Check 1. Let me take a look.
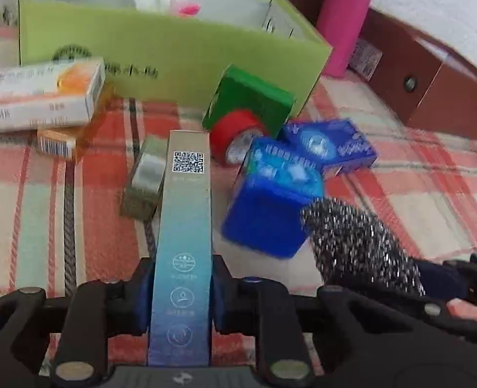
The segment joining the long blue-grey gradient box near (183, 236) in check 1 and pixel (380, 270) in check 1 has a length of 9.2 centimeters.
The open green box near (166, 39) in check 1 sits 27.5 centimeters from the camera.
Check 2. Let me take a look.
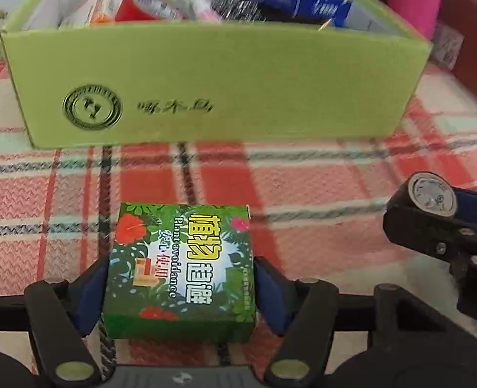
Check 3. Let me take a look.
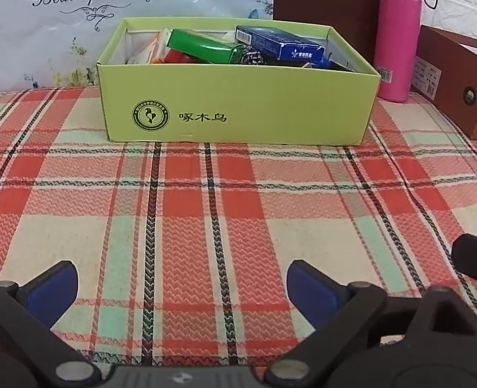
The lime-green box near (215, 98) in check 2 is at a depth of 22.1 centimeters.
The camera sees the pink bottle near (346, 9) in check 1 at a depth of 43.9 centimeters.
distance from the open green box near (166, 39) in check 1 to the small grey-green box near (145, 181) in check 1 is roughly 12.9 centimeters
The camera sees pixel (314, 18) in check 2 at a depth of 23.0 centimeters.
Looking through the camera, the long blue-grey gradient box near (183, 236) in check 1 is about 14.2 centimeters away.
